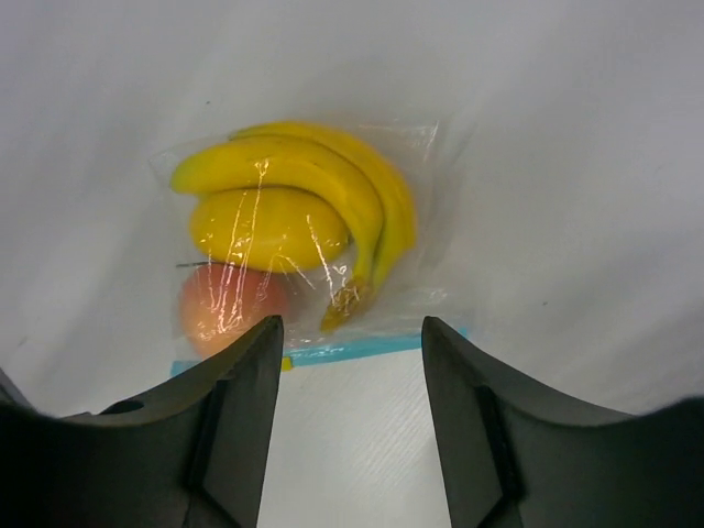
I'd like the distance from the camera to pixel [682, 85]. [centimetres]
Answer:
26.2
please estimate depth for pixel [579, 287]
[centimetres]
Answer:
28.0
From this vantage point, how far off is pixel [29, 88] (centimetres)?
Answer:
41.6
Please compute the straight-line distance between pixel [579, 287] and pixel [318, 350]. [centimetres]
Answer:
18.5
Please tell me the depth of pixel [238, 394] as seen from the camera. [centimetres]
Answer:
9.3
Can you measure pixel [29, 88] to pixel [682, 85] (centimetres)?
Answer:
54.6
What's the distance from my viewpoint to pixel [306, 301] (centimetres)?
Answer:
28.8
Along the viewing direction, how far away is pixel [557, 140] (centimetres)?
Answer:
28.3
